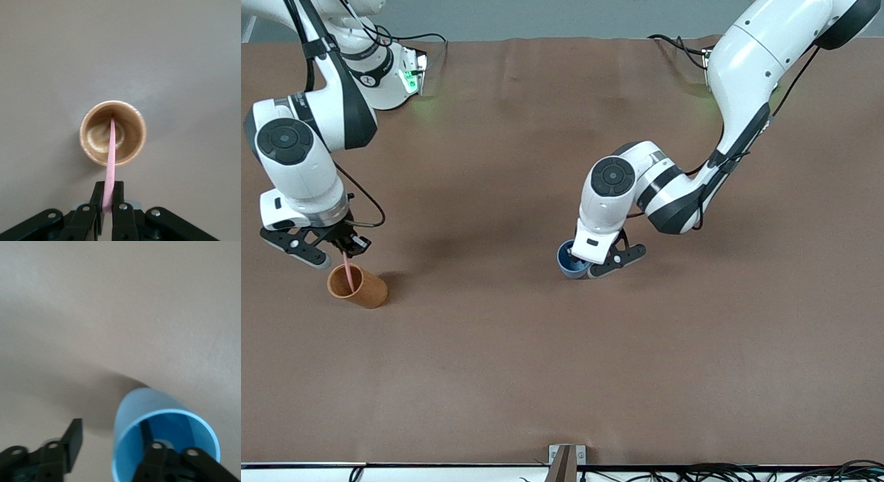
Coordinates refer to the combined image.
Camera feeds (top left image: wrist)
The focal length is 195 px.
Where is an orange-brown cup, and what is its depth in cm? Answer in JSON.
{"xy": [137, 137], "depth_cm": 27.4}
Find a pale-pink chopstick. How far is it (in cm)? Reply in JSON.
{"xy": [111, 150], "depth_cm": 20.7}
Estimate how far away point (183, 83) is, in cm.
37.4
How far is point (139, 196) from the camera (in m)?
0.348
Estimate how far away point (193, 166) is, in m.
0.365
